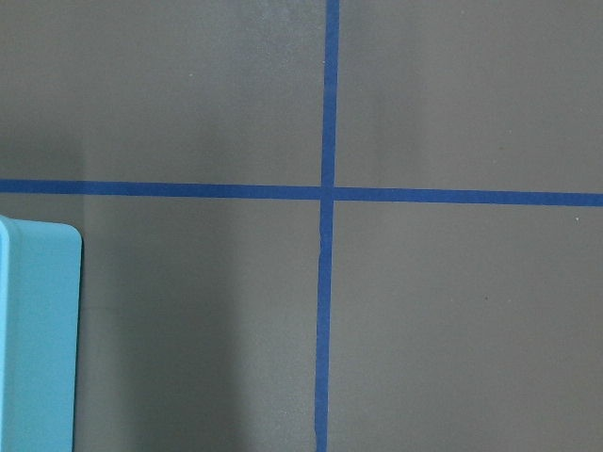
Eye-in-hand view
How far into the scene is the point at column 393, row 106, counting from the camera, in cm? About 34.2 centimetres.
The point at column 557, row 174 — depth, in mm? It's about 347 millimetres away.
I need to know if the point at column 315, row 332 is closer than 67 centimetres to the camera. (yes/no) Yes
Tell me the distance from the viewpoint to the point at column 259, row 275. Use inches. Around 13.5 inches.
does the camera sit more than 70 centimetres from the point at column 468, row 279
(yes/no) No
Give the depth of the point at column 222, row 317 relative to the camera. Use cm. The camera is 34.2 centimetres from the point at column 222, row 317.
